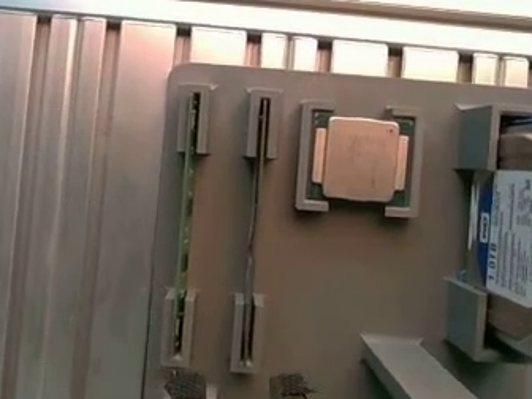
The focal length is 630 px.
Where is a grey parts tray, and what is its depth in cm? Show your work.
Position in the image: (357, 268)
Opposite edges: (157, 239), (460, 264)
Size in pixels = sqrt((460 - 157)^2 + (264 - 239)^2) = 304 px
True size: about 16.7 cm
Depth = focal length * true size / size in pixels = 630 * 16.7 / 304 = 34.6 cm
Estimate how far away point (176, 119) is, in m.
0.35
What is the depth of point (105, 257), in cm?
34.8
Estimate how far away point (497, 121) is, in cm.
30.4
